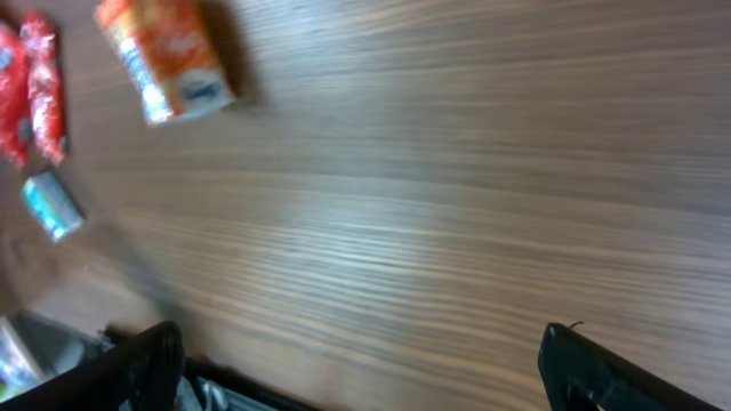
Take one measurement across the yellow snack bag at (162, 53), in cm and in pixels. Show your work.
Physical span ≈ 5.3 cm
Endpoints: (126, 69), (207, 35)
Span in pixels = √((207 − 126)² + (69 − 35)²) = 88 px
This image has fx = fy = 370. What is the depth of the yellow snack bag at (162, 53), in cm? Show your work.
Depth = focal length × physical span ÷ span in pixels = 370 × 5.3 ÷ 88 = 22.3 cm
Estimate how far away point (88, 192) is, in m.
0.430
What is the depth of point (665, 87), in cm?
15.0
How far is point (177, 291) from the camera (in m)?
0.431
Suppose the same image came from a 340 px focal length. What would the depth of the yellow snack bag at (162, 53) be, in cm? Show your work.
Depth = focal length × physical span ÷ span in pixels = 340 × 5.3 ÷ 88 = 20.5 cm
